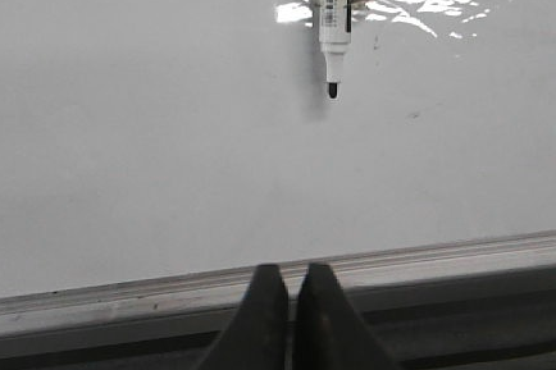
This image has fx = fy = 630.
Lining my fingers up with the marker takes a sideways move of 0.02 m right.
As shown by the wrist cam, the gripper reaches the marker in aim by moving up.
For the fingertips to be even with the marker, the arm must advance 0.18 m.
